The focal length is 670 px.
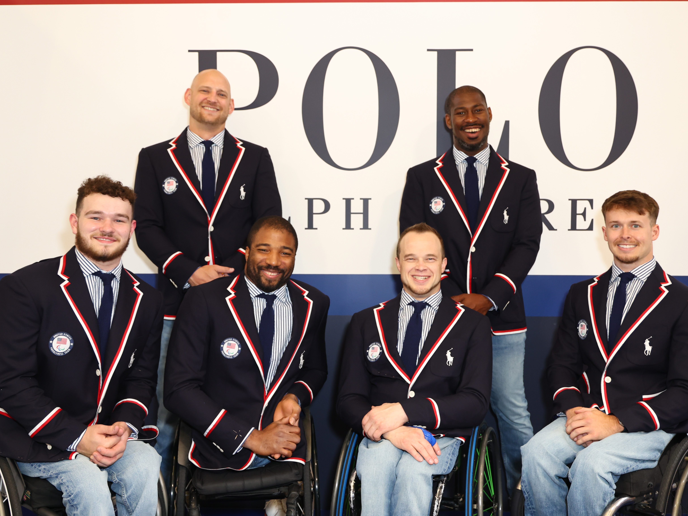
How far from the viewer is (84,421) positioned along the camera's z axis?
256cm

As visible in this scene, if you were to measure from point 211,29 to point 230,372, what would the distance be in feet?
6.59

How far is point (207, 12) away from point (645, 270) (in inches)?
104

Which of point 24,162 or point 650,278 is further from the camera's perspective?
point 24,162

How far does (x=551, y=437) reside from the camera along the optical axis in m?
2.69

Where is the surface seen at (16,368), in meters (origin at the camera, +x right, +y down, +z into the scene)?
(-1.16, 0.39, 2.40)

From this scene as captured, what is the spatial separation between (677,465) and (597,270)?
149 centimetres

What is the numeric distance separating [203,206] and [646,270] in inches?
80.9

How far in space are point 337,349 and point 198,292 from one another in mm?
1227

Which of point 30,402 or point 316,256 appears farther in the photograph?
point 316,256

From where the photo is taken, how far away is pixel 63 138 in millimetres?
3814

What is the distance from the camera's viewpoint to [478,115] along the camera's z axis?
3.33 m

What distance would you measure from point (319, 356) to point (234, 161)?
110 cm

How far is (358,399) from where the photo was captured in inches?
110

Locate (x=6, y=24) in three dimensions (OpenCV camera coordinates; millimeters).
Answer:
(-1897, -1313, 3809)

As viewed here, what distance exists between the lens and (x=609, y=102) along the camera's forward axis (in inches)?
145

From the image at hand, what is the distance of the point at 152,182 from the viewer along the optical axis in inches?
131

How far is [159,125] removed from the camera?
3.79 m

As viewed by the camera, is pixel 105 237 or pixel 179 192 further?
pixel 179 192

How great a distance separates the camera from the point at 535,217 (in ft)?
10.9

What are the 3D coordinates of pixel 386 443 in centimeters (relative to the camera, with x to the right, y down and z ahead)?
(16, 72, 261)
